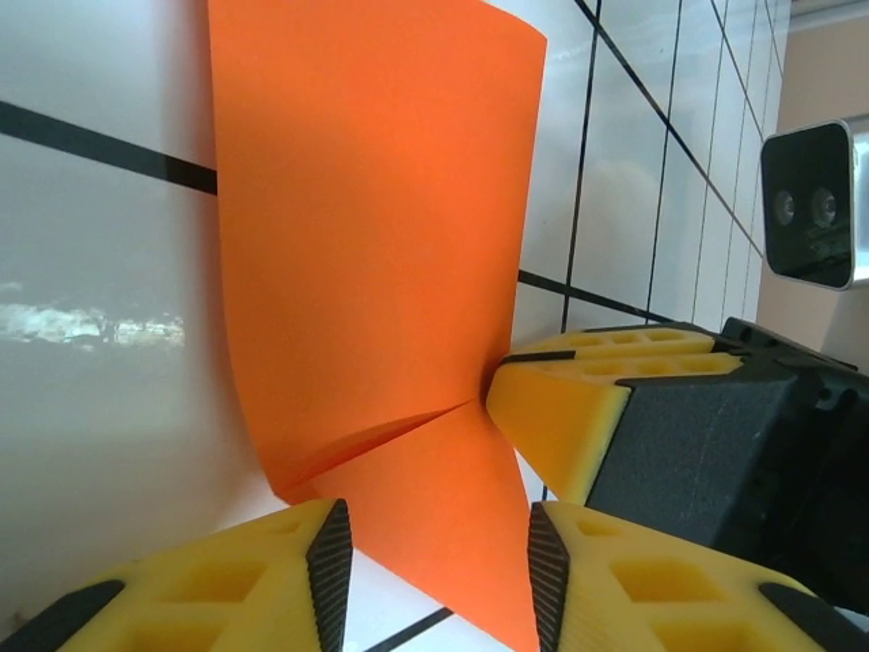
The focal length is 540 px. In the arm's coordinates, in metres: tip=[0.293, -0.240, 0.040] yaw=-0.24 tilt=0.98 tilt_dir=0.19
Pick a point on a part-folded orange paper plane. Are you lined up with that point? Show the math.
Part-folded orange paper plane: pixel (375, 122)
Spot straight below the gripper: (324, 484)
Error right in the picture ≈ 0.013 m
Error up in the picture ≈ 0.075 m
Picture right, in the arm's axes = (cos(yaw), sin(yaw)) = (cos(-0.24), sin(-0.24)) = (0.971, -0.238)
Picture up, in the arm's axes = (-sin(yaw), cos(yaw)) = (0.238, 0.971)
Move = error right * picture right + error up * picture up = 0.013 * (0.971, -0.238) + 0.075 * (0.238, 0.971) = (0.030, 0.070) m
New position = tip + move = (0.293, -0.240) + (0.030, 0.070) = (0.323, -0.170) m
Distance to move = sqrt(0.030^2 + 0.070^2) = 0.076 m
Lined up (within 0.02 m)? 0.076 >= 0.02, so no
